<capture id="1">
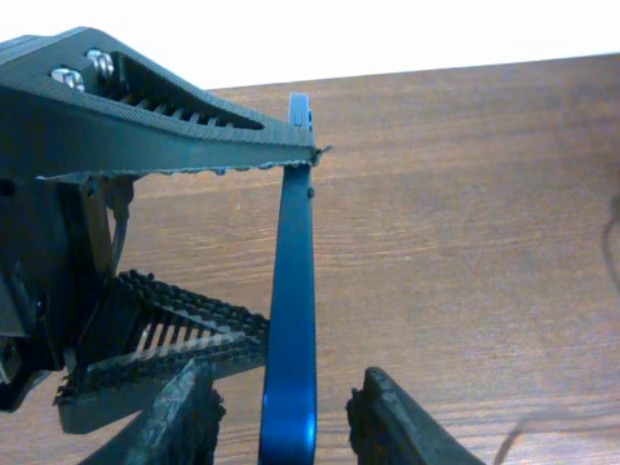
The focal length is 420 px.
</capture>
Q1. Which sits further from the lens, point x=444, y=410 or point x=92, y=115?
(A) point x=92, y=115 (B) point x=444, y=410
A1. (B) point x=444, y=410

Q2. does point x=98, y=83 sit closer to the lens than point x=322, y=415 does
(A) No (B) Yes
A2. (B) Yes

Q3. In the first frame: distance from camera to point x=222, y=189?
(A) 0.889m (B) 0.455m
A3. (B) 0.455m

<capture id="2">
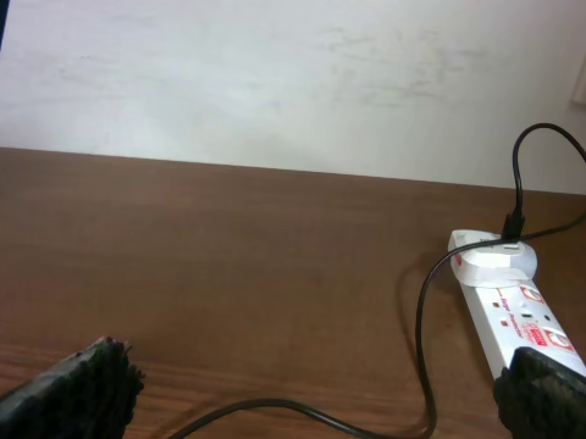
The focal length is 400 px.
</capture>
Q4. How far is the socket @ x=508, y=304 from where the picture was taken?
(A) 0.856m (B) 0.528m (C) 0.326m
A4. (C) 0.326m

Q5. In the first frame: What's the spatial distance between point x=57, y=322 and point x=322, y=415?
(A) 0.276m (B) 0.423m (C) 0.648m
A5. (A) 0.276m

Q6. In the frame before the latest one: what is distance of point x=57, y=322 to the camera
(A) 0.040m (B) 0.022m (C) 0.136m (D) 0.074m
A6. (C) 0.136m

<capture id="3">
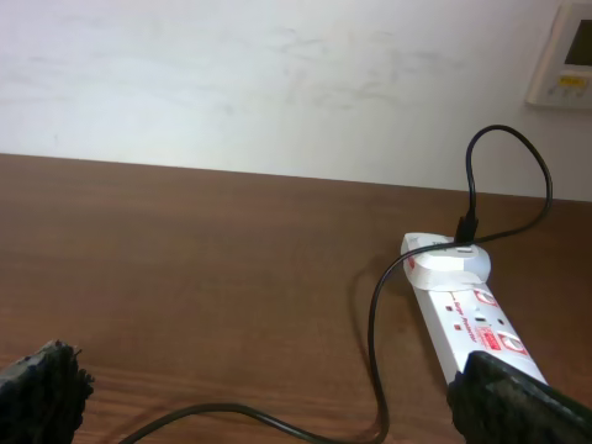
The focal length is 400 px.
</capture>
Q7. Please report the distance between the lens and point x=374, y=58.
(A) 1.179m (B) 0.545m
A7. (B) 0.545m

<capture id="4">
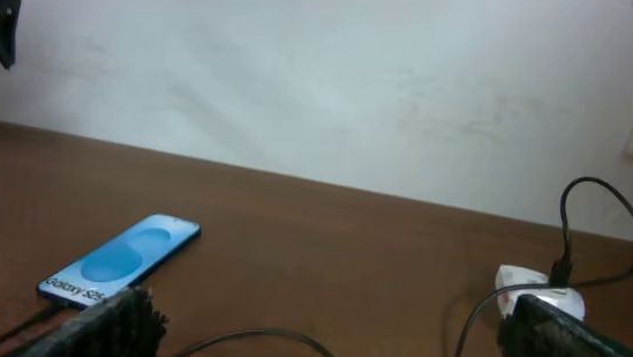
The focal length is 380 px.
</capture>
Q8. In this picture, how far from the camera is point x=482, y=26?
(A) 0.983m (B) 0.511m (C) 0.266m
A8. (B) 0.511m

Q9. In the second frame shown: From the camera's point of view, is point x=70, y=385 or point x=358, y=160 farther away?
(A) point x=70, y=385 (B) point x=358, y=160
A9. (B) point x=358, y=160

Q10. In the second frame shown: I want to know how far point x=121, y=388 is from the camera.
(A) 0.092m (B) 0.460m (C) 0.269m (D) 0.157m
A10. (A) 0.092m

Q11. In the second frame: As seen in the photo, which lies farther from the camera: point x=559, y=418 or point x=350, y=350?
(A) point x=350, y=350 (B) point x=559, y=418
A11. (A) point x=350, y=350

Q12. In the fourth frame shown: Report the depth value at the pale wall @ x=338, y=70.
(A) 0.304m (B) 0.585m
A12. (B) 0.585m

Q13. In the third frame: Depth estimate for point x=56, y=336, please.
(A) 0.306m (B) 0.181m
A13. (A) 0.306m

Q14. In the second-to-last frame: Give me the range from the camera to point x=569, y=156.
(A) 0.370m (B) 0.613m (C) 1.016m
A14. (B) 0.613m

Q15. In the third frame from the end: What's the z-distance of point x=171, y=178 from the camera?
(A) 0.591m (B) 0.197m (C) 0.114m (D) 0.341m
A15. (A) 0.591m

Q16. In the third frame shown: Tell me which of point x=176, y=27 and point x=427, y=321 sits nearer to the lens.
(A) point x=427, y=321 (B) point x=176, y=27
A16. (A) point x=427, y=321

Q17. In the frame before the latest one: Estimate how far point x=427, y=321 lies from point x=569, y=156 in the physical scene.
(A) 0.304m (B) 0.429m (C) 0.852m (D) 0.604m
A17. (B) 0.429m

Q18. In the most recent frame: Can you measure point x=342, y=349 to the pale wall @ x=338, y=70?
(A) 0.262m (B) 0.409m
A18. (B) 0.409m

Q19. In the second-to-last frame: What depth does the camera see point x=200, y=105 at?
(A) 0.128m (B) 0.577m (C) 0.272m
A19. (B) 0.577m

